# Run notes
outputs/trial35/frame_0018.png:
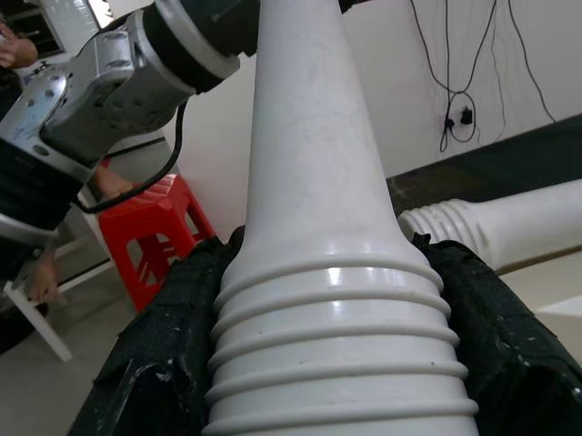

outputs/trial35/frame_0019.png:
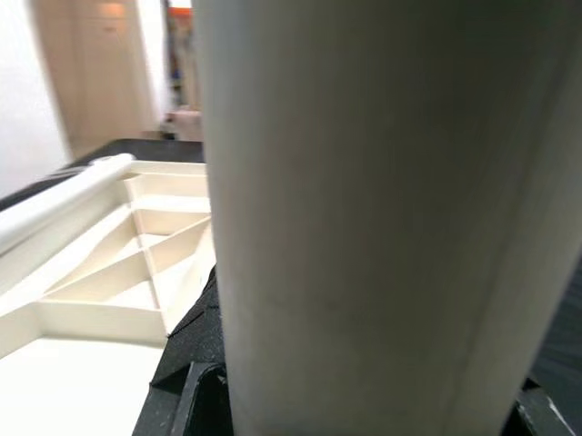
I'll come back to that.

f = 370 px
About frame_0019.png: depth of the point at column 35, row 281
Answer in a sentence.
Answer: The camera is separated from the point at column 35, row 281 by 12.6 in.
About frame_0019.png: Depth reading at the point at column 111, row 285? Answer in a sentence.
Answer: The distance between the lens and the point at column 111, row 285 is 12.2 in.
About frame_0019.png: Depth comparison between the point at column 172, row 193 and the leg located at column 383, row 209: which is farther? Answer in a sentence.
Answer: Of the point at column 172, row 193 and the leg located at column 383, row 209, the camera is farther from the point at column 172, row 193.
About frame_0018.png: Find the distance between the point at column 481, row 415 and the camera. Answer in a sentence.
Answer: The z-distance from the camera to the point at column 481, row 415 is 2.4 in.
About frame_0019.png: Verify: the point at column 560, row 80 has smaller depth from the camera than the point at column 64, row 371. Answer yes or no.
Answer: Yes.
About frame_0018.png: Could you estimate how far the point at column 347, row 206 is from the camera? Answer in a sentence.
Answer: Measured from the camera, the point at column 347, row 206 is 2.7 in away.
